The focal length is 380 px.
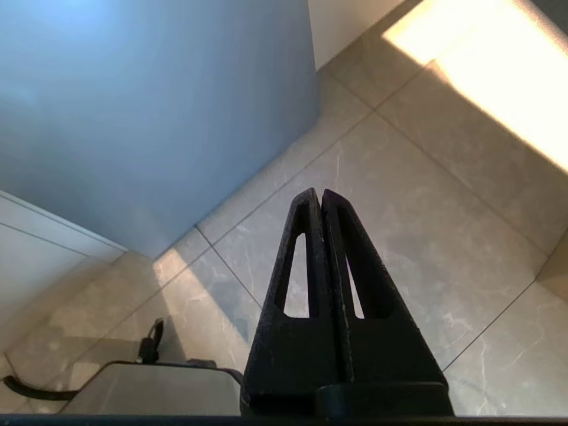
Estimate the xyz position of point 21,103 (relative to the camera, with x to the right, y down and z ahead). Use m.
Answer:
(-0.351, -0.147, 0.513)

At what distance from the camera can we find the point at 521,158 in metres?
1.052

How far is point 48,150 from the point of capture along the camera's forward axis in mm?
589

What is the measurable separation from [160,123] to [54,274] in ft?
1.748

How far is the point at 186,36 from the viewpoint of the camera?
2.026ft

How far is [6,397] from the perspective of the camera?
105.1cm

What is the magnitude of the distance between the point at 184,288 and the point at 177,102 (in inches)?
21.83

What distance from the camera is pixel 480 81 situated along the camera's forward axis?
114.2cm

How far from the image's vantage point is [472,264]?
977mm

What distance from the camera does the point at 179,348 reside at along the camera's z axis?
40.27 inches

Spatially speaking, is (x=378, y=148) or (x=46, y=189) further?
(x=378, y=148)

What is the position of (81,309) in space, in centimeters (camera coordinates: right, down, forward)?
(-57.9, 27.3, 109.6)

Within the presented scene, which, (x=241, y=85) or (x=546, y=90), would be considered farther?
(x=546, y=90)

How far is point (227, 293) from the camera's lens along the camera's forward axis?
104.4 centimetres

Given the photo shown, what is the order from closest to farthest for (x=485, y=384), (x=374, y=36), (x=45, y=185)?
1. (x=45, y=185)
2. (x=485, y=384)
3. (x=374, y=36)

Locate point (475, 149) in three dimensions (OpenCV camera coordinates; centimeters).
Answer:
(53.9, -17.9, 108.0)

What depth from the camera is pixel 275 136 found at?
103.3 centimetres

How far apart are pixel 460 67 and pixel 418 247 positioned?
58.5 cm

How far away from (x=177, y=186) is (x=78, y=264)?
369 millimetres

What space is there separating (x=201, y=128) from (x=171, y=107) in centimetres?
10.5

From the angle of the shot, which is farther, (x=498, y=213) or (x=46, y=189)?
(x=498, y=213)

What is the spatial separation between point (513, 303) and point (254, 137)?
0.754 m

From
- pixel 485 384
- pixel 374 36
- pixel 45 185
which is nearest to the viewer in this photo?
pixel 45 185
